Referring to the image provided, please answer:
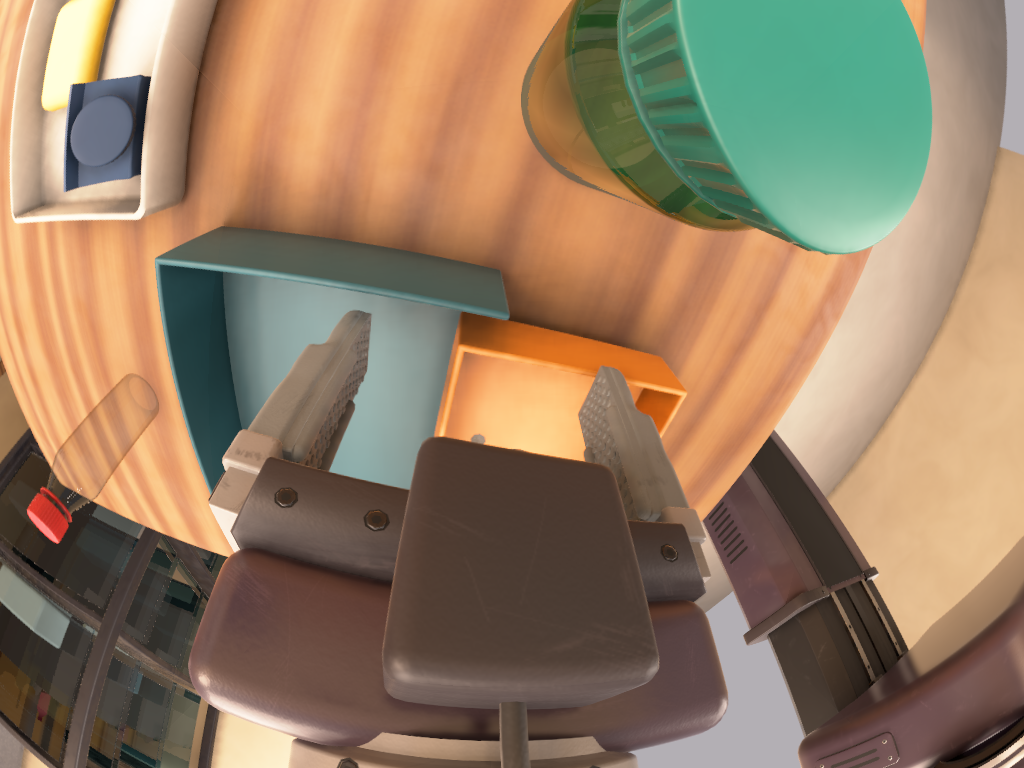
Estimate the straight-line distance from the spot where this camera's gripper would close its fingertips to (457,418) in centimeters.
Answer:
5.8

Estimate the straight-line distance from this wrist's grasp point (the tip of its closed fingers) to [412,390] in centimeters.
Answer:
6.9

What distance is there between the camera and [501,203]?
162mm

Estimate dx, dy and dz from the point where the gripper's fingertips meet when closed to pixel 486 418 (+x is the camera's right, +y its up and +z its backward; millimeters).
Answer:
(-2, -26, -51)

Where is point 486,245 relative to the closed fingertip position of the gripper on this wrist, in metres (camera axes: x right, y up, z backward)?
(0.000, 0.058, -0.015)

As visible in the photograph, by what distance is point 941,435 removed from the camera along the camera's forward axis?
3.802ft

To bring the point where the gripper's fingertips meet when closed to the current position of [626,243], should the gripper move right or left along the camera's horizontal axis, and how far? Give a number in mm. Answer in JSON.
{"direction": "right", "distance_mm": 69}

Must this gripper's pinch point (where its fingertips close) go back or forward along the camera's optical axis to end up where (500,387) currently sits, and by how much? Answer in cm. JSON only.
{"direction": "forward", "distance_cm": 4.1}

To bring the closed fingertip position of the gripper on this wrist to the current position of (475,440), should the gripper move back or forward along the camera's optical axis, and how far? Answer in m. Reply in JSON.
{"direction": "back", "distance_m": 0.098}

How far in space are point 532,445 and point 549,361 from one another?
0.262ft

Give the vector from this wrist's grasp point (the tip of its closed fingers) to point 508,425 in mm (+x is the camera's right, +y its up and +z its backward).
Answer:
(10, -30, -55)

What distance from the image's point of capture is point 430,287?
0.136m

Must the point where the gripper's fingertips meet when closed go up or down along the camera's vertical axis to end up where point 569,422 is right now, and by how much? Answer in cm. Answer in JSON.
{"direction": "down", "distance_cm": 2.9}

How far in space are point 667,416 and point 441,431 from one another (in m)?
0.110

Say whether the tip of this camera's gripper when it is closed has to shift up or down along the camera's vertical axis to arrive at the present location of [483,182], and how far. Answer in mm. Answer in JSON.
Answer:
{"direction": "up", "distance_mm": 83}

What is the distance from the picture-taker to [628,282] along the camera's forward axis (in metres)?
0.188

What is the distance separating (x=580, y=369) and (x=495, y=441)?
0.080 meters

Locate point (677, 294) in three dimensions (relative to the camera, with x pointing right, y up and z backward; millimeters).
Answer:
(90, 49, -194)

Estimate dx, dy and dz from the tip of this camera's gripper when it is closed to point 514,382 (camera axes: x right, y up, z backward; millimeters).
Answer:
(14, -6, -40)

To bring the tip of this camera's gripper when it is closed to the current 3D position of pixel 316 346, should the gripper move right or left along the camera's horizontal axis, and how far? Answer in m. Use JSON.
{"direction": "left", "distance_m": 0.051}
